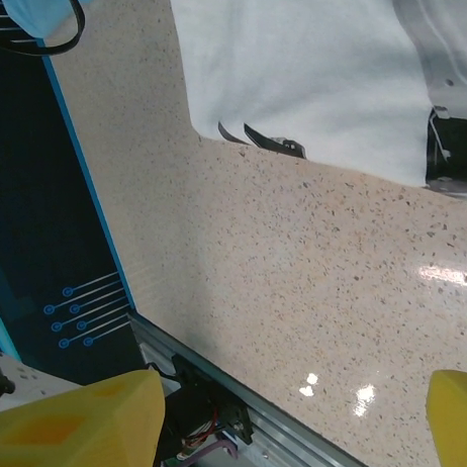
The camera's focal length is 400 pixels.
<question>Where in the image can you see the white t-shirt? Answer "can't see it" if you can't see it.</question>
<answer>x=318, y=77</answer>
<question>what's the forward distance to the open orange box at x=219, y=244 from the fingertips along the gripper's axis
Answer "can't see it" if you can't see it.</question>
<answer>can't see it</answer>
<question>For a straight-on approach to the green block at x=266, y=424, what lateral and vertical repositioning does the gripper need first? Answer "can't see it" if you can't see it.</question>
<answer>can't see it</answer>
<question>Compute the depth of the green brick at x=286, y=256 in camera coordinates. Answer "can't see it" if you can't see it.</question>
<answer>can't see it</answer>
